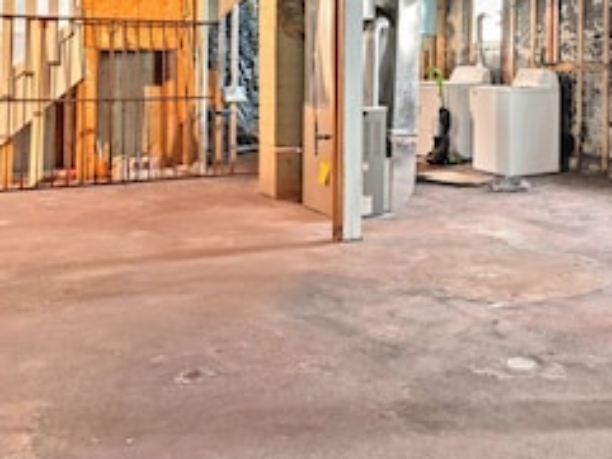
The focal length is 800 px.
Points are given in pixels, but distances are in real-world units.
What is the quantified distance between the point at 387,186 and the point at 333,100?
111 cm

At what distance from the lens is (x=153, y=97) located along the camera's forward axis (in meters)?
9.08

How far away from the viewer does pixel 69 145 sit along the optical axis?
29.8 feet

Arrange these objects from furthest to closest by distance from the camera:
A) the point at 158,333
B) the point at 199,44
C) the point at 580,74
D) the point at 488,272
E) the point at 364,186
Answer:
the point at 199,44 → the point at 580,74 → the point at 364,186 → the point at 488,272 → the point at 158,333

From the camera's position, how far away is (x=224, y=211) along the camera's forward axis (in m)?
6.55

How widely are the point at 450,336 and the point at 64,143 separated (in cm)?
658

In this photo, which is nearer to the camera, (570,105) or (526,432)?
(526,432)

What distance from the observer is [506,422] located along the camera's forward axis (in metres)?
2.65

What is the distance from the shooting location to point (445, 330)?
11.7ft

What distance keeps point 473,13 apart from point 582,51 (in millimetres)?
1893

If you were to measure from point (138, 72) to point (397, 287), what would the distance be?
598 centimetres

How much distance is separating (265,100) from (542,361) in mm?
4595

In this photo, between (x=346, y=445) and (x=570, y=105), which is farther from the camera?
(x=570, y=105)

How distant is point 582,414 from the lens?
8.70 feet

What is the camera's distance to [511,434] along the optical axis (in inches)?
101

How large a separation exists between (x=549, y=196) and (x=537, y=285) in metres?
2.78

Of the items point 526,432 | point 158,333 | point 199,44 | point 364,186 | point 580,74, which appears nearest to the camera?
point 526,432

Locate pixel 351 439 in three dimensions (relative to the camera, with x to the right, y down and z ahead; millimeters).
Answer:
(161, 634, 2618)

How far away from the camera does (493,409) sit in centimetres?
275

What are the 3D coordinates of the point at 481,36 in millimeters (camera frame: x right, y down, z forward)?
(2036, -2251, 9064)

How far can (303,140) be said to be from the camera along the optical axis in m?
6.82

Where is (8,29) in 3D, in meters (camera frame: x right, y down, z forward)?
(-2.89, -2.05, 8.68)
